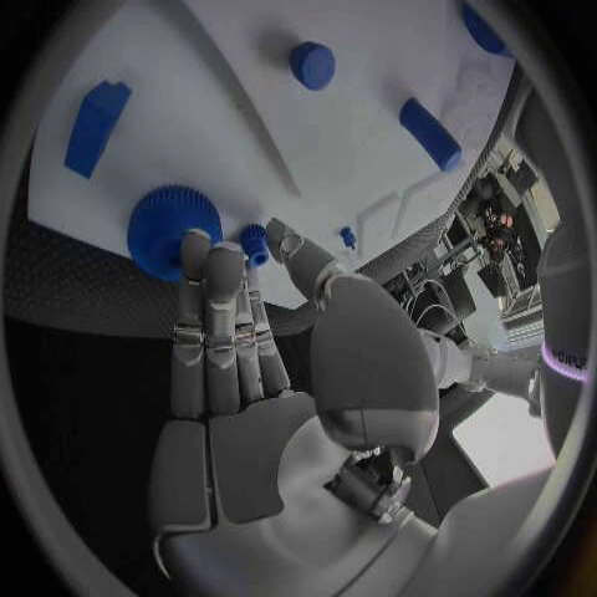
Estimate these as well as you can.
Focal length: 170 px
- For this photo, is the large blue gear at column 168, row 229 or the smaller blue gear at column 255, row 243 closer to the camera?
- the large blue gear
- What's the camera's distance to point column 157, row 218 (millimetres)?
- approx. 64 millimetres
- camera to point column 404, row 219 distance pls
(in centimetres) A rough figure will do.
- approx. 20 centimetres
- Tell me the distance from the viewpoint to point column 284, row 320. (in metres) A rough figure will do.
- approx. 0.44 metres
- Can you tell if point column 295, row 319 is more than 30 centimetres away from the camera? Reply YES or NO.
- YES
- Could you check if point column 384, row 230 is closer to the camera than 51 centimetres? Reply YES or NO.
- YES
